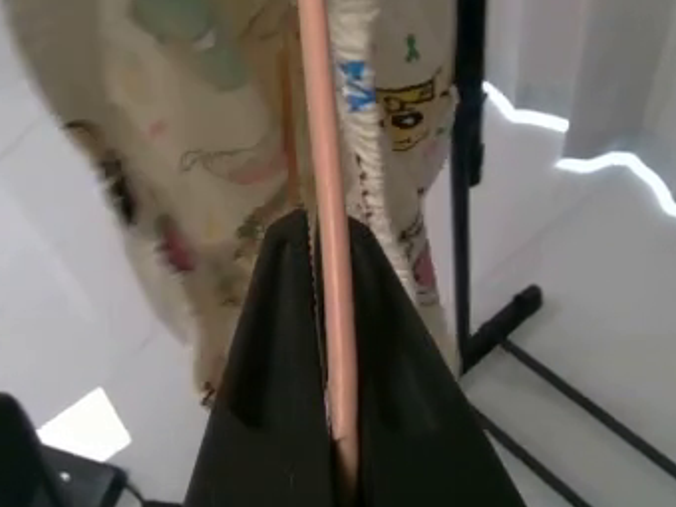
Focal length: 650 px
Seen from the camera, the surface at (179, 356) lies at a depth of 124.1 centimetres.
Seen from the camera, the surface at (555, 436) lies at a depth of 110.2 centimetres.
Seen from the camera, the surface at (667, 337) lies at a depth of 115.6 centimetres.
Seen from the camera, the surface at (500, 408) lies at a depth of 114.7 centimetres.
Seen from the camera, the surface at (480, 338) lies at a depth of 120.3 centimetres.
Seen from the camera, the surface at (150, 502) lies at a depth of 108.1 centimetres.
